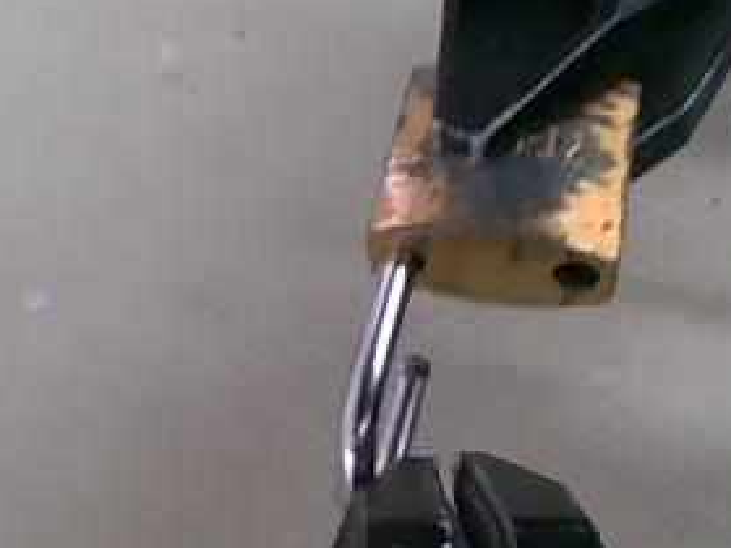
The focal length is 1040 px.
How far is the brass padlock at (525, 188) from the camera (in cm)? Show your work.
Actual size ≈ 2.4 cm
Endpoints: (386, 173), (625, 199)
Size in the image = √((625 - 386)² + (199 - 173)²) = 240 px
Depth = focal length · actual size / size in the image = 1040 · 2.4 / 240 = 10.4 cm
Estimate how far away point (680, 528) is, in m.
0.172
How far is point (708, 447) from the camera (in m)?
0.183
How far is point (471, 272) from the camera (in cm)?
10.4
